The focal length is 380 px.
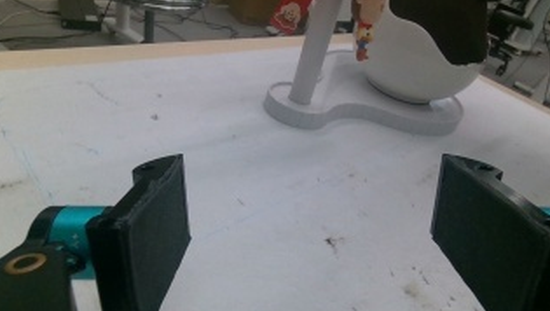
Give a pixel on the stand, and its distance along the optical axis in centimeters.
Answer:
(306, 112), 31.9 centimeters

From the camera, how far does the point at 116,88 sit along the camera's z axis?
12.01 inches

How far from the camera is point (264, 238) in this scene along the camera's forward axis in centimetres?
21.1

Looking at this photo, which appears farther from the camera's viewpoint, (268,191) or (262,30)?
(262,30)

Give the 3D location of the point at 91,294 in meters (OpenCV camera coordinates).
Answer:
(-0.079, 0.060, 0.160)

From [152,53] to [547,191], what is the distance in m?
0.395

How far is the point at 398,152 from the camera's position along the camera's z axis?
33.1 centimetres

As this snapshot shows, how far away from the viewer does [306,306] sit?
0.592ft

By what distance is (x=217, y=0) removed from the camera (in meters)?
2.840

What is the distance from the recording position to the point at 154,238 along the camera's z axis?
3.14 inches

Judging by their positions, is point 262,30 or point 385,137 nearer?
point 385,137

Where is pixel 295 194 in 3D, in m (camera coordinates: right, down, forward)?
(0.014, 0.026, 0.250)

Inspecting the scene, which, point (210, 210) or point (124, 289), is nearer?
point (124, 289)

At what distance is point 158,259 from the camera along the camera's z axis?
81mm

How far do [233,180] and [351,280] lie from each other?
3.80 inches

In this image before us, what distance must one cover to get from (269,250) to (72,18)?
6.882ft

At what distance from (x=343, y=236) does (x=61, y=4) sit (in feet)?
7.457

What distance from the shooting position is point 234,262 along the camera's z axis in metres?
0.192
